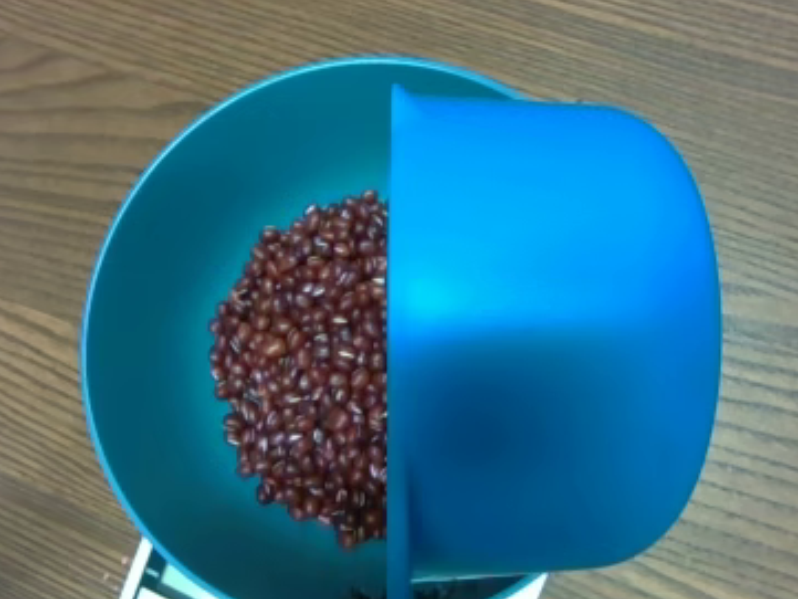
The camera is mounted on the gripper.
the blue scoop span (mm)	67
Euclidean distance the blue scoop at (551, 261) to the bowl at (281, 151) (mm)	175
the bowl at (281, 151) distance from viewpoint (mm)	243
